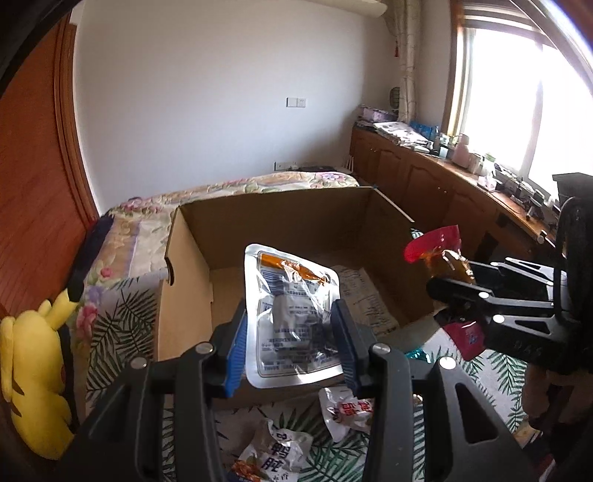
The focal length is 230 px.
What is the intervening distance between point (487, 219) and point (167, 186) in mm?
2387

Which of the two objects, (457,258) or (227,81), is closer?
(457,258)

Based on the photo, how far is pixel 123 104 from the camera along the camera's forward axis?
45.07 inches

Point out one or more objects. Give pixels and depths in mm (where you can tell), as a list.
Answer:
- silver snack pouch (293, 308): 118 mm
- yellow plush toy (33, 375)
- open cardboard box (193, 266): 277 mm

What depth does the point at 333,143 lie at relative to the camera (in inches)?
80.57

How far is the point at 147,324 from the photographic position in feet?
0.864

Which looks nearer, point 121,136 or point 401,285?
point 401,285

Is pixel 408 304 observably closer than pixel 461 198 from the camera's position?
Yes

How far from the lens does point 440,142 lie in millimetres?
1356

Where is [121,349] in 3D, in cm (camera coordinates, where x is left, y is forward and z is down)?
(24.1, 22.3, 14.3)

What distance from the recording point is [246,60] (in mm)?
1318

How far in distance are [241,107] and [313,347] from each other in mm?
1933

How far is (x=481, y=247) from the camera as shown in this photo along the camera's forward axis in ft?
3.312

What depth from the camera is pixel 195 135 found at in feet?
5.189

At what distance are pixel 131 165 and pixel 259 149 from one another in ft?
3.825

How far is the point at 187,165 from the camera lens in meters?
1.719

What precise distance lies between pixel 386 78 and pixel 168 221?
2319 mm

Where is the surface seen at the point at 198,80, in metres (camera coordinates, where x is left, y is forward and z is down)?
(0.742, 1.300, -1.283)
